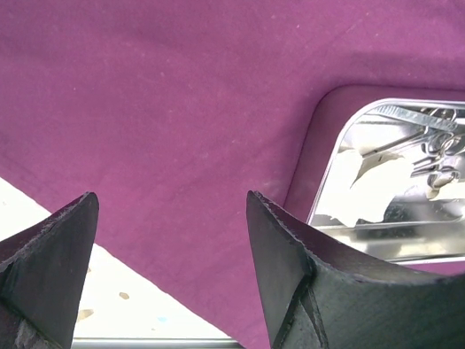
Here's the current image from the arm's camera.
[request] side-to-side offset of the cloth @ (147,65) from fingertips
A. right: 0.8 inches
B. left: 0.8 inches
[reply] B. left: 0.8 inches
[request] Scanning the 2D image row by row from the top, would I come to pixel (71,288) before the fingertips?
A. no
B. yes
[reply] A. no
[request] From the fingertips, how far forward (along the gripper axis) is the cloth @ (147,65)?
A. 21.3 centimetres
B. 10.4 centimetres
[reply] B. 10.4 centimetres
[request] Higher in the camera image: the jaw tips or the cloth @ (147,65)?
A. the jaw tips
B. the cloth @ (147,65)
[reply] B. the cloth @ (147,65)
